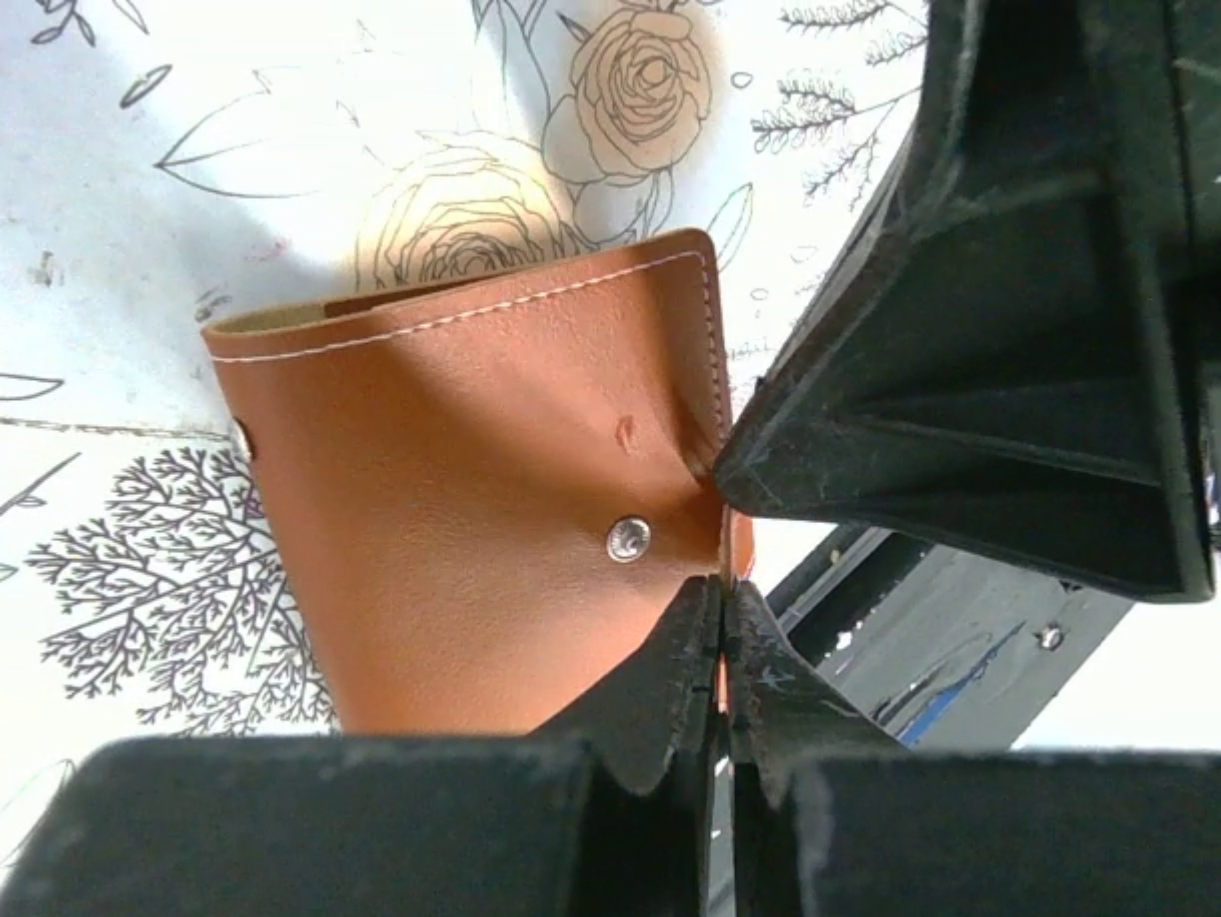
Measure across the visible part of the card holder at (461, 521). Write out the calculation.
Physical size ≈ 7.1 cm
Edge pixels: (277, 543), (711, 460)
Apparent size = √((711 − 277)² + (543 − 460)²) = 442 px
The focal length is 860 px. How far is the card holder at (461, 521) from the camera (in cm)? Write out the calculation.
Depth = focal length × physical size / apparent size = 860 × 7.1 / 442 = 13.8 cm
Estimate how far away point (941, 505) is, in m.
0.134
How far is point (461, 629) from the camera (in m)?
0.139
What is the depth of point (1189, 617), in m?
0.381
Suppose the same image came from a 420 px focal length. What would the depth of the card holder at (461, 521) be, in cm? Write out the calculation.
Depth = focal length × physical size / apparent size = 420 × 7.1 / 442 = 6.7 cm
